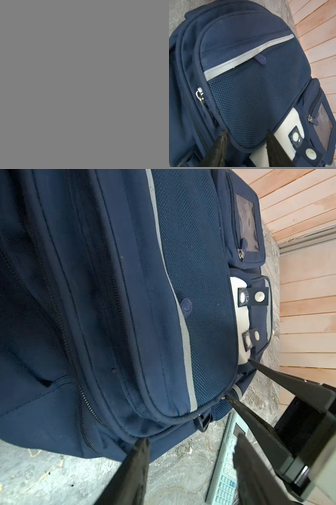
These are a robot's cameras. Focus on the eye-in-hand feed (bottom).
How much should the hand move in the plane at right angles to the fingers to point right at the pale blue calculator near 223,472?
a: right: 64 millimetres, up: 315 millimetres b: right: 64 millimetres, down: 315 millimetres c: left: 64 millimetres, up: 315 millimetres d: left: 64 millimetres, down: 315 millimetres
Answer:
b
Tell me the along-axis distance from the gripper's tips to the pale blue calculator near 223,472.
a: 169 millimetres b: 267 millimetres
Answer:
a
